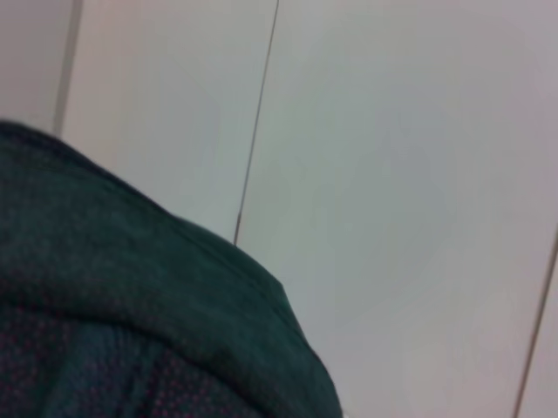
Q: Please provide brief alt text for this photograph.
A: Dark green fabric before pale panels
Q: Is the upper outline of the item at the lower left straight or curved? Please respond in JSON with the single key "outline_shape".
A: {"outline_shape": "curved"}
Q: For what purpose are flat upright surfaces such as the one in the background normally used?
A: Enclosing or dividing a space
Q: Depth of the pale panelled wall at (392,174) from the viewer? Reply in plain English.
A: About 523 mm.
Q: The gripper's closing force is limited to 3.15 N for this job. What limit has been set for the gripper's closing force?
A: The gripper's closing force is limited to 3.15 N.
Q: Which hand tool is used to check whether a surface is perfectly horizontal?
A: A spirit level
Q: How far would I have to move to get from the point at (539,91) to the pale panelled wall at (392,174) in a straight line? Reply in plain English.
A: Somewhere around 148 mm.
